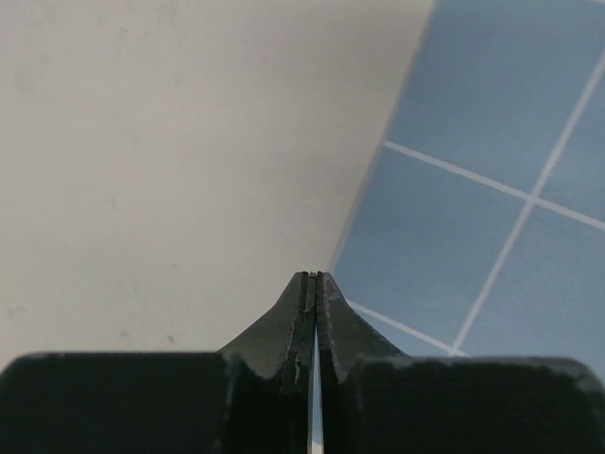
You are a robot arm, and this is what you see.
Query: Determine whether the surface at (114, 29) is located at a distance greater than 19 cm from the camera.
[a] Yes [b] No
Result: a
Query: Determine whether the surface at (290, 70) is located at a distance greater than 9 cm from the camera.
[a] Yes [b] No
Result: a
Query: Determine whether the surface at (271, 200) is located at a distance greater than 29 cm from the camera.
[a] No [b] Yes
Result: a
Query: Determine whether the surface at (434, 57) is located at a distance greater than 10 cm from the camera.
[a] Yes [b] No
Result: a
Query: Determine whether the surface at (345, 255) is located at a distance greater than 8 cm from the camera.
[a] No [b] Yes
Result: b
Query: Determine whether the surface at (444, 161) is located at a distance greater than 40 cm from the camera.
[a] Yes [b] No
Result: b
